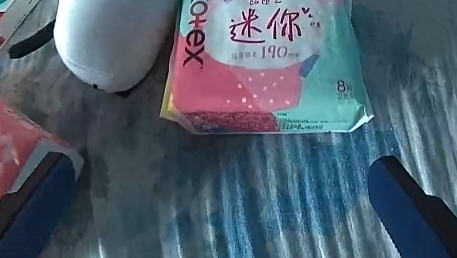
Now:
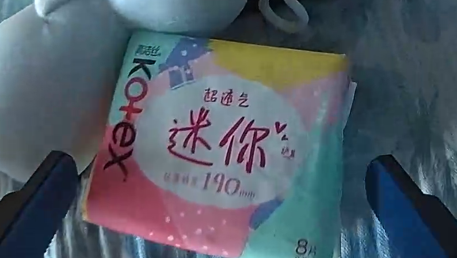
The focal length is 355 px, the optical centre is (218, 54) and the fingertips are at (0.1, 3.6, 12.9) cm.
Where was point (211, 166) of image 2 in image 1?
[264, 42]
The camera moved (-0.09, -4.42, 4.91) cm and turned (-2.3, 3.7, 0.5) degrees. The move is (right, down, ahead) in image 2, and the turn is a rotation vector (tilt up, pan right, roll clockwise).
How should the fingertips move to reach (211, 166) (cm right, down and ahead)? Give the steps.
Match in image 1: (264, 42)
Lens distortion: small
Corrected for the turn = (264, 42) rotated by (2.3, -3.7, -0.5) degrees = (241, 28)
Disparity in y = 28 − 166 = -138 px
Pixels from centre = 28 − 54 = -26 px
Depth = (focal length × move down − pixels from centre × move ahead) / disparity = (355 × (-4.42) − (-26) × 4.91) / (-138) = (-1569.1 − (-127.66)) / (-138) = -1441.44 / (-138) = 10.4 cm
Right of the camera = (x − centre x) × depth / focal length = (211 − 218) × 10.4 / 355 = -0.2 cm
Down from the camera = (y − centre y) × depth / focal length = (166 − 54) × 10.4 / 355 = 3.3 cm
From the fingertips = (right, down, depth) − fingertips = (-0.2, 3.3, 10.4) − (0.1, 3.6, 12.9) = (-0.3, -0.3, -2.5) cm
Is that point where the fingertips would close? yes
